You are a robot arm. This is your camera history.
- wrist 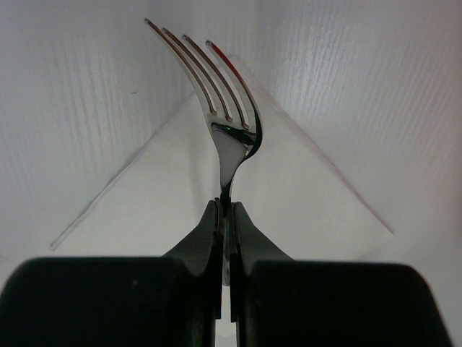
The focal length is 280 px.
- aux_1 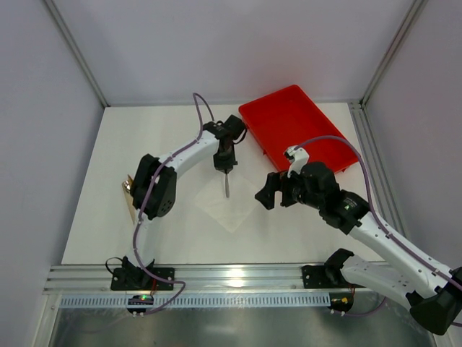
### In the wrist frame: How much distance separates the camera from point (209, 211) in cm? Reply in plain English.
Roughly 12.5 centimeters.

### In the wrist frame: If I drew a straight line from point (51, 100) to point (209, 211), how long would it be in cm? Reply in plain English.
Around 12.0 centimeters, point to point.

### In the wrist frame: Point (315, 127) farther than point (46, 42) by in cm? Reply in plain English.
That's about 3.4 centimeters.

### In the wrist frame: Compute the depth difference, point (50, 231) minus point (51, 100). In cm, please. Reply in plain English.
By about 5.2 centimeters.

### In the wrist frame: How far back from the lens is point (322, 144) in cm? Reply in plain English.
Roughly 19.0 centimeters.

